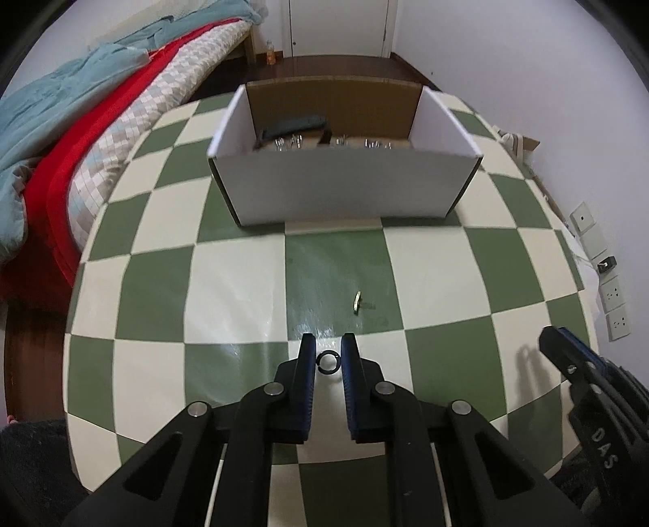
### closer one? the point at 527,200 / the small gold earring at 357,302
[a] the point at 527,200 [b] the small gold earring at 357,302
b

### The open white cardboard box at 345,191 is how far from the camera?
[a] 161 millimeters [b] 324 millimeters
a

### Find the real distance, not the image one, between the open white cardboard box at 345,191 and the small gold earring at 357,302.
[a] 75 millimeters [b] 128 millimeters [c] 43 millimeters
a

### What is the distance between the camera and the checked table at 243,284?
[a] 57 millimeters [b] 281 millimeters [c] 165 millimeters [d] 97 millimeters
c

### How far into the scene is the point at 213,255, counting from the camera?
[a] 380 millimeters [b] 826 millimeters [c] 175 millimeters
c

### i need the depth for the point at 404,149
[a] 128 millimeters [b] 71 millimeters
a

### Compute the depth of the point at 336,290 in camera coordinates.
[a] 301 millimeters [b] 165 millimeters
b

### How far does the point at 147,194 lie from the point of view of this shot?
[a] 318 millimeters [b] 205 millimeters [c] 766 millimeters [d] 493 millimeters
b

